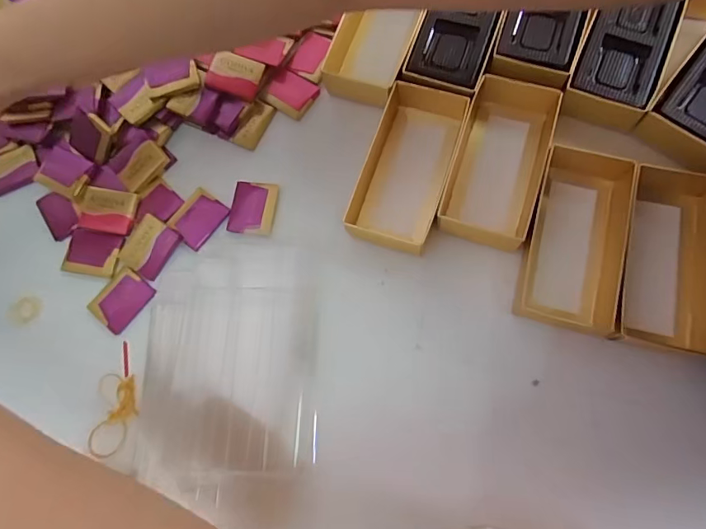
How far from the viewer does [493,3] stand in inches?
9.44

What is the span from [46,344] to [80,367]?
0.102 ft

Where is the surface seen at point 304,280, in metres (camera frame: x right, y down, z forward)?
(-0.033, 0.010, 0.321)

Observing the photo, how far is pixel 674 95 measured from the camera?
29.7cm

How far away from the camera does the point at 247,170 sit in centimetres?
34.9

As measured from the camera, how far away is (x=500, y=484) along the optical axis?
11.31 inches

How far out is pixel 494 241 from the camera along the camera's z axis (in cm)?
31.9

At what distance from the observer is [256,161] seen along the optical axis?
0.35 metres

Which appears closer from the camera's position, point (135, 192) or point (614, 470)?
point (614, 470)

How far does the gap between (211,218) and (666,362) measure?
0.32 meters

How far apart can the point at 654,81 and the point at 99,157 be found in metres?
0.41

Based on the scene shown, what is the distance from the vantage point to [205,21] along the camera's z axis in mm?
269

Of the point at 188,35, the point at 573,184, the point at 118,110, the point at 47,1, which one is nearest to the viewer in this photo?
the point at 47,1

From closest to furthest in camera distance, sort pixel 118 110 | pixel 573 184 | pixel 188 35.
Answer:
pixel 188 35, pixel 573 184, pixel 118 110

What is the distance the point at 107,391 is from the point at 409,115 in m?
0.29

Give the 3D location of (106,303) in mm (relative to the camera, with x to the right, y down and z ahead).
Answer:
(-174, 27, 337)

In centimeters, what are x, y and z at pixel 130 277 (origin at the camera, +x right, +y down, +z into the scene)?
(-15.9, 0.8, 33.9)

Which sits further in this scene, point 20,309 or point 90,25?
point 20,309

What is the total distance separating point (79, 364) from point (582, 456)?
1.109 feet

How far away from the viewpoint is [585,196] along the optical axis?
0.32 meters

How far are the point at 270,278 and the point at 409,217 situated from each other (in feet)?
0.35

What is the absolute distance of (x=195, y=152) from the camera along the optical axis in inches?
14.13
